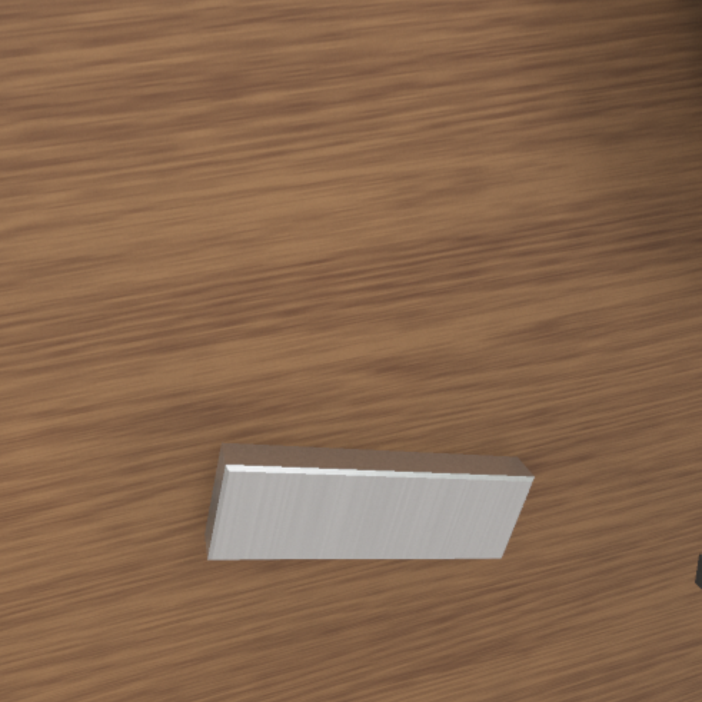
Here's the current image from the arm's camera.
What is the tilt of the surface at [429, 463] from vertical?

0°

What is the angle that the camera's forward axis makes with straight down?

32°

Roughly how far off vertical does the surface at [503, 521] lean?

90°

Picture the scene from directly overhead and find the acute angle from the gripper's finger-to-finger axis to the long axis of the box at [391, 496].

12°

